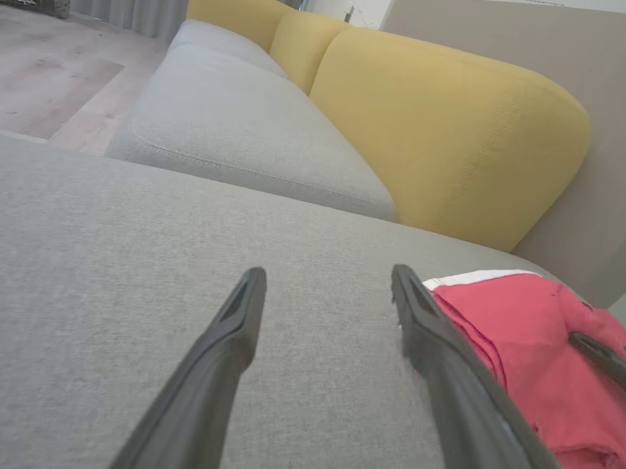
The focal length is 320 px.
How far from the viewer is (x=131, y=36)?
2.745m

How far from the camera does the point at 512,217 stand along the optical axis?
699 mm

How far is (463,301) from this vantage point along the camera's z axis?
24.4 centimetres

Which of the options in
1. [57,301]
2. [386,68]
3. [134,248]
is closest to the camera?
[57,301]

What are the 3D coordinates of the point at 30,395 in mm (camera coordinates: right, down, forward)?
(-129, 74, 142)

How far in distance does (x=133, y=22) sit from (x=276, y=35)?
1564 millimetres

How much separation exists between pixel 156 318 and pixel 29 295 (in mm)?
69

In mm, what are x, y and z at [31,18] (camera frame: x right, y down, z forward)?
(-1861, -1434, 2114)

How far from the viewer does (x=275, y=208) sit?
38.7 centimetres

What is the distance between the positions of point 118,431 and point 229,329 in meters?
0.116

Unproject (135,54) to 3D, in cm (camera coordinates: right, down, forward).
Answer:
(-122.6, -125.1, 226.4)

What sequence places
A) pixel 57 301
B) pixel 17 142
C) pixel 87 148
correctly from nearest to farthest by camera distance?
pixel 57 301 < pixel 17 142 < pixel 87 148

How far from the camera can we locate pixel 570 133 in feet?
1.987

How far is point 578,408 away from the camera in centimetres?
21.6

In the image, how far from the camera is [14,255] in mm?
199

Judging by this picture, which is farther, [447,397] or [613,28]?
[613,28]

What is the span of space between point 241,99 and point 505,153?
591 mm

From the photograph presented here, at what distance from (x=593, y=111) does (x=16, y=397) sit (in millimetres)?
1021

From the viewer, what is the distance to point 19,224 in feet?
0.724

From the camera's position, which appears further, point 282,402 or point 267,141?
point 267,141

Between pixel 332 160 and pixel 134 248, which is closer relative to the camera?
pixel 134 248

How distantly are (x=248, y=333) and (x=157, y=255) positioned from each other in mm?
186

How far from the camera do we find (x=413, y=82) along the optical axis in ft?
2.674
